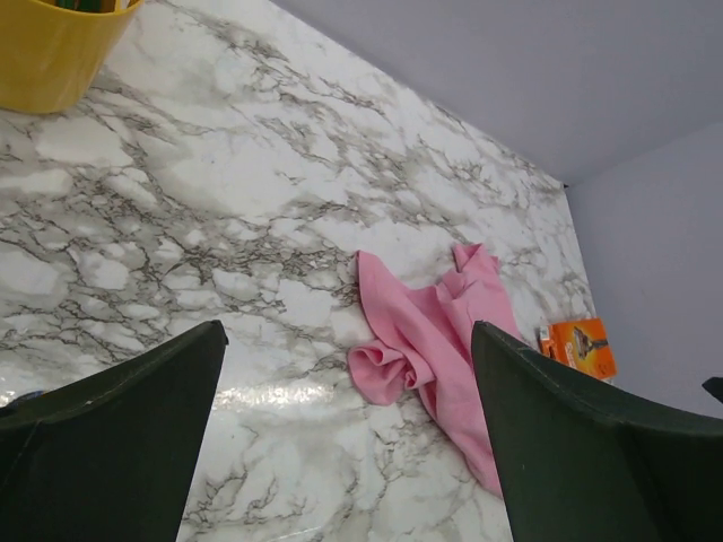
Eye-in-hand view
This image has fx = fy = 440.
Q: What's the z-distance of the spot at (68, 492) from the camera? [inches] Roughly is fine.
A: It's 3 inches away.
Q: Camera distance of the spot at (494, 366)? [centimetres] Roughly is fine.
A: I'd estimate 13 centimetres.
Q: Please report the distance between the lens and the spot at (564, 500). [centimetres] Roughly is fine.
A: 8 centimetres.
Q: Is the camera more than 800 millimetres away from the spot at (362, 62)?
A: no
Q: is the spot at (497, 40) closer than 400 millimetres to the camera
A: no
